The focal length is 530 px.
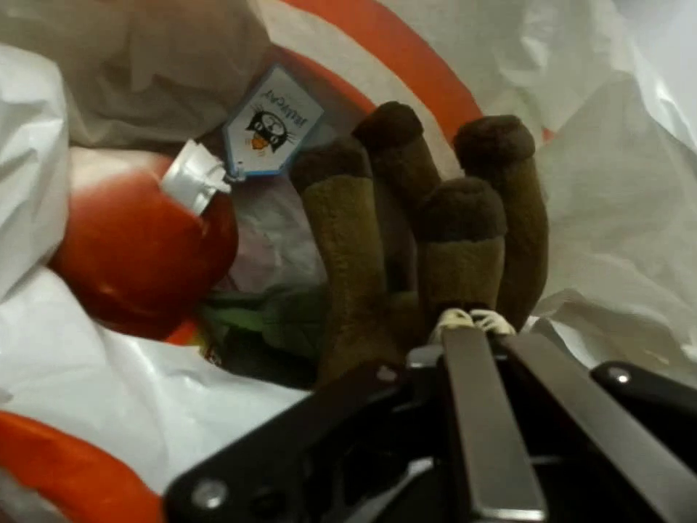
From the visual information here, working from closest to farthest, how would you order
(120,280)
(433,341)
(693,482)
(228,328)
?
(693,482)
(433,341)
(120,280)
(228,328)

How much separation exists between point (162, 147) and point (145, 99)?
0.88 inches

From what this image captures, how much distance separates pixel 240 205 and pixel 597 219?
0.557 ft

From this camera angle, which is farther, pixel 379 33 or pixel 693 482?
pixel 379 33

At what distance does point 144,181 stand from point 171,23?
0.061m

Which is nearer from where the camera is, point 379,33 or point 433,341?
point 433,341

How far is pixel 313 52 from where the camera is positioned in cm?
23.0

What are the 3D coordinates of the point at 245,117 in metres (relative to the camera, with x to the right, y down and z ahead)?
(-0.046, -0.065, 0.243)

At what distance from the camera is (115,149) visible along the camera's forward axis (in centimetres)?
22.7

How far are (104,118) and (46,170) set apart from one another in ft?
0.168

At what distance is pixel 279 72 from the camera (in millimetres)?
235

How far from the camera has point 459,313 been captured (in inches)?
6.16

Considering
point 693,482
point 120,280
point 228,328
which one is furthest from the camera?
point 228,328

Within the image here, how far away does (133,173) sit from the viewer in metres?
0.204

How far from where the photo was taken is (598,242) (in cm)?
23.4

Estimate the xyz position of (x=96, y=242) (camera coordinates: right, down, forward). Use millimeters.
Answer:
(-92, -7, 200)

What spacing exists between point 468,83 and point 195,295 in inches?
6.07

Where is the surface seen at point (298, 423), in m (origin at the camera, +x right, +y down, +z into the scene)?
(-0.009, 0.030, 0.099)

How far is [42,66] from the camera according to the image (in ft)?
0.598

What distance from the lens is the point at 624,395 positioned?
0.114 meters

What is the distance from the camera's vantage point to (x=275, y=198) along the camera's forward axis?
0.895ft

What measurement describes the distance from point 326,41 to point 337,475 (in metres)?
0.185

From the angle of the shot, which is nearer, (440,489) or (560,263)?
(440,489)
